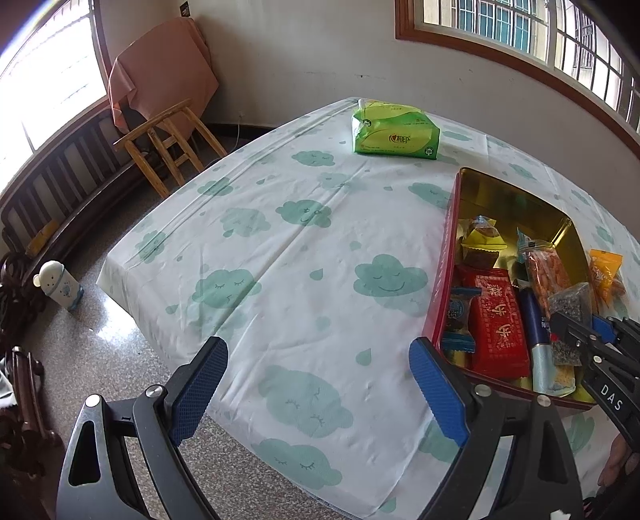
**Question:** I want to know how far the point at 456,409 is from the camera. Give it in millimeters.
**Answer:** Along the camera's viewing axis, the point at 456,409 is 63 millimeters out.

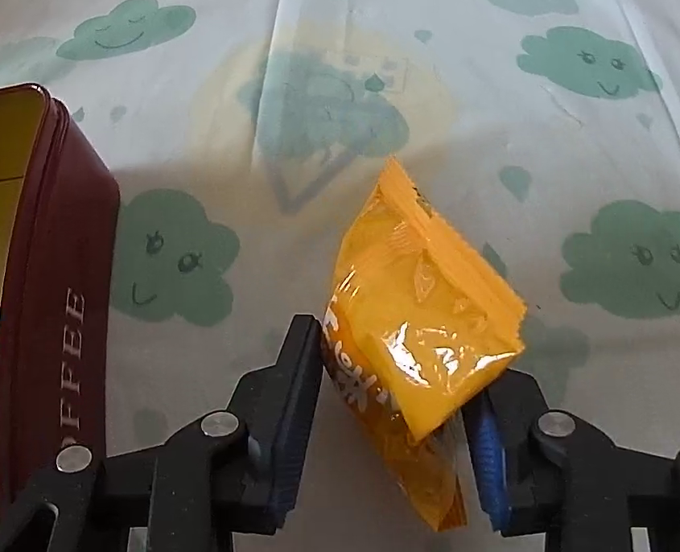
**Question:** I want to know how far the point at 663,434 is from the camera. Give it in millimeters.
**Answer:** Along the camera's viewing axis, the point at 663,434 is 124 millimeters out.

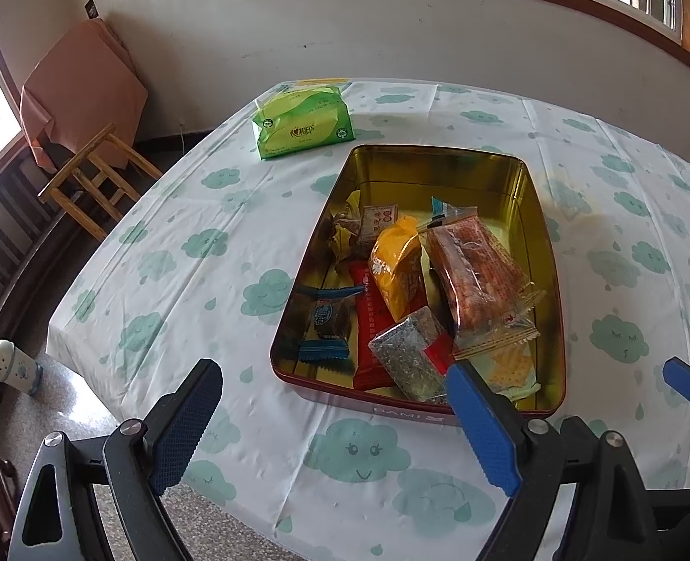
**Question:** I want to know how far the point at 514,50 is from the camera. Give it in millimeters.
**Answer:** Along the camera's viewing axis, the point at 514,50 is 759 millimeters out.

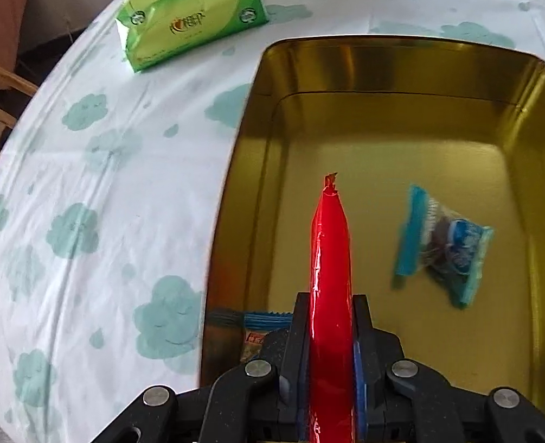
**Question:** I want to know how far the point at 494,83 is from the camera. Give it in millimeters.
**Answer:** Along the camera's viewing axis, the point at 494,83 is 164 millimeters out.

